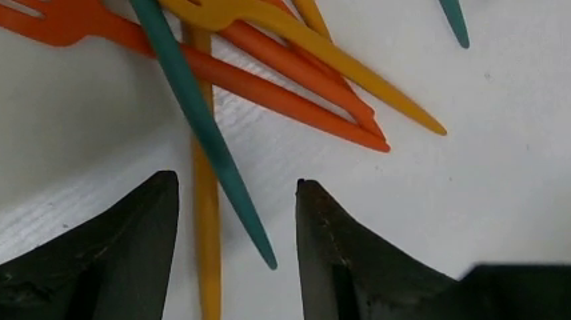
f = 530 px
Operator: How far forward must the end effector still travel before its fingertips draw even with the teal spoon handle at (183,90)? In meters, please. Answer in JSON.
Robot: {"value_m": 0.024}
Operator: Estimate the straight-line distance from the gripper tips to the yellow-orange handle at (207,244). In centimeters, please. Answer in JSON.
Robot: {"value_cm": 4.7}
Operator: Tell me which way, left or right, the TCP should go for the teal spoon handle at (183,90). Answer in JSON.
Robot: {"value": "left"}
